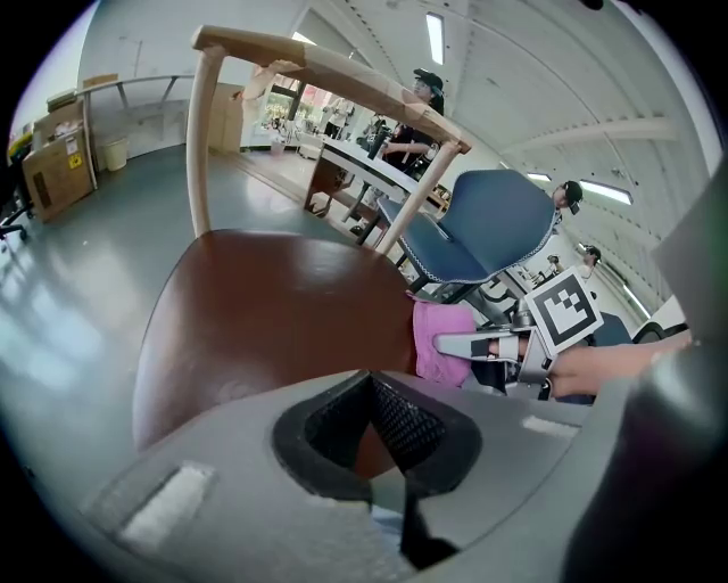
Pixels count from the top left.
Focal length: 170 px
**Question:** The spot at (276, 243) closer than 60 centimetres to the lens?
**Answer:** Yes.

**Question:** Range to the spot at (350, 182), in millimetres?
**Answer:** About 1379 millimetres.

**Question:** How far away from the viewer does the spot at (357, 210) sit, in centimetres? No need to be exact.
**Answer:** About 114 centimetres.

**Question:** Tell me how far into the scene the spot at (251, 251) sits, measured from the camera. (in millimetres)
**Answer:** About 215 millimetres.

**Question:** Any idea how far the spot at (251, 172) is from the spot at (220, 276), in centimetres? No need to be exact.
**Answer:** About 174 centimetres.

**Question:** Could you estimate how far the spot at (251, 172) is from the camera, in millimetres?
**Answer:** About 1239 millimetres.

